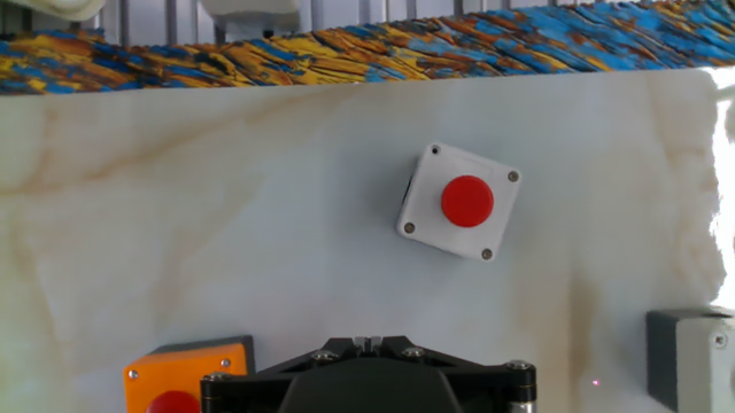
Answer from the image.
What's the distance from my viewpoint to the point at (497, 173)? approximately 370 millimeters
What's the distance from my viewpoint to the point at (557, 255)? approximately 439 millimeters
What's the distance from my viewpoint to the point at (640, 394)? approximately 440 millimeters
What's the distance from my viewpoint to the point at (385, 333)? approximately 434 millimeters
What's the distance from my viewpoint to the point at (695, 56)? approximately 443 millimeters
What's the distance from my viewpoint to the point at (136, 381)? approximately 365 millimeters
